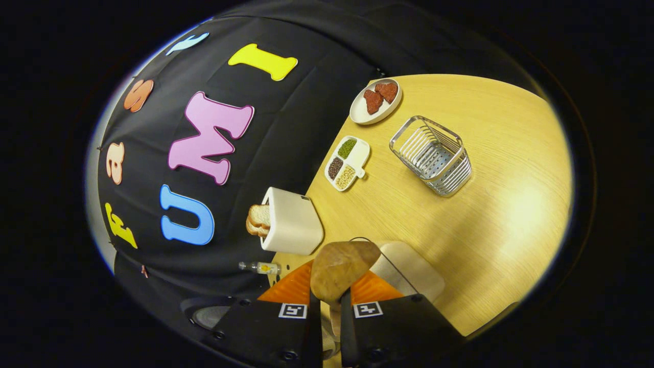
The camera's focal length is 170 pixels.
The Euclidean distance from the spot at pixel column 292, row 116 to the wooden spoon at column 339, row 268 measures 25 in.
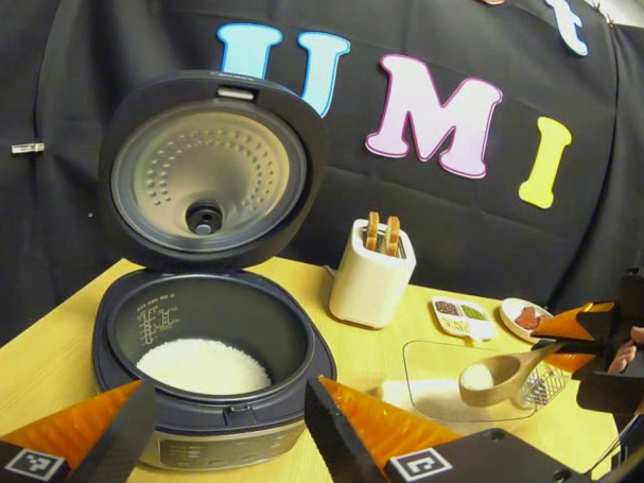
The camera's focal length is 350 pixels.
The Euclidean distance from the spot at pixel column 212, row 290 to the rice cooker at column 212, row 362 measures 4 in.
